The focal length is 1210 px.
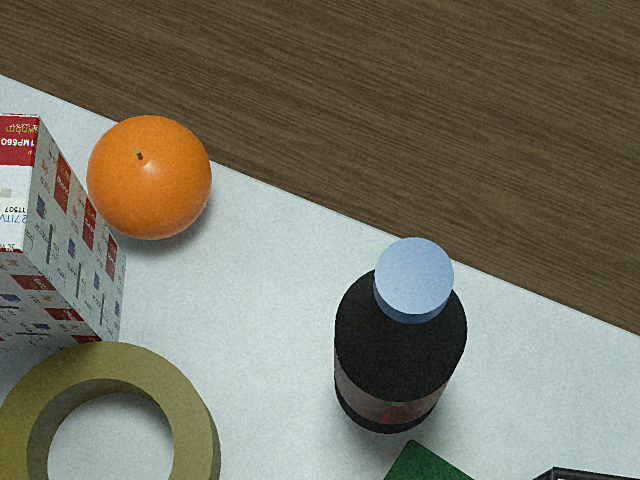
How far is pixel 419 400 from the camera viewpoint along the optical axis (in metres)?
0.562

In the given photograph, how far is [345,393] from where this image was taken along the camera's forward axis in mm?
611

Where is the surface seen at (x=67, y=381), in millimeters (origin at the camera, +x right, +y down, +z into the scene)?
(-131, 74, 627)

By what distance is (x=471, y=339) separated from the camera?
0.682 metres

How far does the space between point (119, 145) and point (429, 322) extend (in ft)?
0.810

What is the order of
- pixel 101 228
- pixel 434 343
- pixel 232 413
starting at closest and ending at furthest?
pixel 434 343
pixel 101 228
pixel 232 413

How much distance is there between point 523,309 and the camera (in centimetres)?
68.7

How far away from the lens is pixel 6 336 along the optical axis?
0.640 m

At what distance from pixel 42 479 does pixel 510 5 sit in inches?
50.21

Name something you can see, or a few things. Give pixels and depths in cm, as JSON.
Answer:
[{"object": "bottle", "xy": [398, 337], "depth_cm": 49.2}]

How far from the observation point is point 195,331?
68.5cm

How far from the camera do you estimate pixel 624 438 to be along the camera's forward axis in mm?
666

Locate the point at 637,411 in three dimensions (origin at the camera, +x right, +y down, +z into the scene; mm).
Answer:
(177, 95, 670)

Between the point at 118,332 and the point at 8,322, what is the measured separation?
0.291 feet

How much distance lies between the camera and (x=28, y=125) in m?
0.487

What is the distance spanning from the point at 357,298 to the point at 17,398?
8.21 inches

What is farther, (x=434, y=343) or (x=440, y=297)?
(x=434, y=343)

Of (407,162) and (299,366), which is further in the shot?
(407,162)
